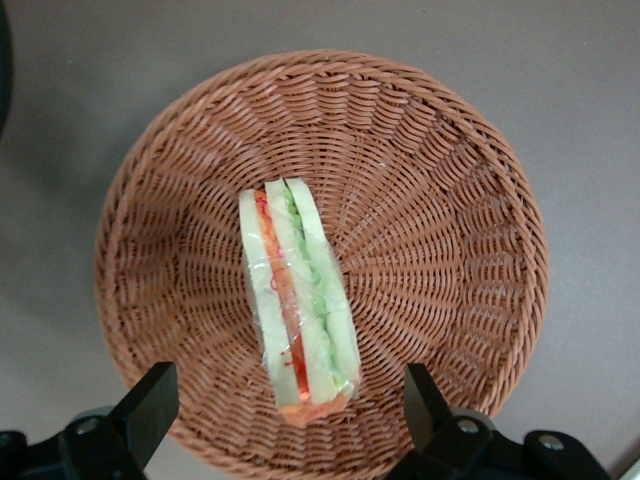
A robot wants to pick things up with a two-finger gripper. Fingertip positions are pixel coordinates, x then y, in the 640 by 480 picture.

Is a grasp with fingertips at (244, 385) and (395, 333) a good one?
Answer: Yes

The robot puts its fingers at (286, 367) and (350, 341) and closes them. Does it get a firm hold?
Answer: No

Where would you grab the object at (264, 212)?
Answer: [[232, 361], [392, 317]]

